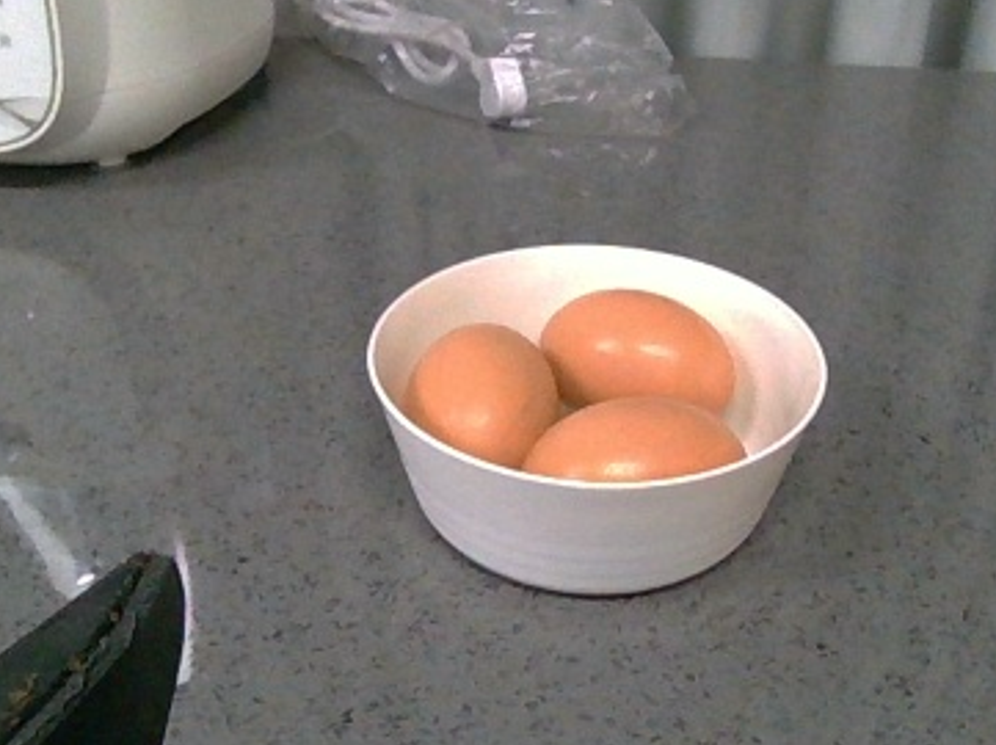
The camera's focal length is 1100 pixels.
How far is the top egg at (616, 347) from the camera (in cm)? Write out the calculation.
Real size ≈ 5.2 cm
Edge pixels: (541, 343), (728, 354)
Apparent size = √((728 − 541)² + (354 − 343)²) = 187 px
Distance from the camera = focal length × real size ÷ apparent size = 1100 × 5.2 ÷ 187 = 30.6 cm
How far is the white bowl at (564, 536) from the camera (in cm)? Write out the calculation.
Real size ≈ 10.3 cm
Edge pixels: (387, 420), (809, 420)
Apparent size = 809 − 387 = 422 px
Distance from the camera = focal length × real size ÷ apparent size = 1100 × 10.3 ÷ 422 = 26.8 cm
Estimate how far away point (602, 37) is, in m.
0.565
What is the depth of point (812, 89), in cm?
63.1
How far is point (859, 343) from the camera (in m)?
0.380
